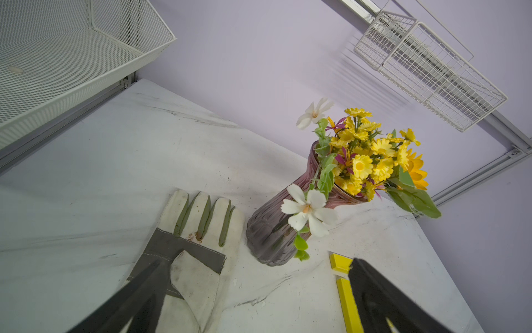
State the distance between the gripper fingertips and the yellow block @ (340, 262). Answer in centimeters. Digits only.
Answer: 40.7
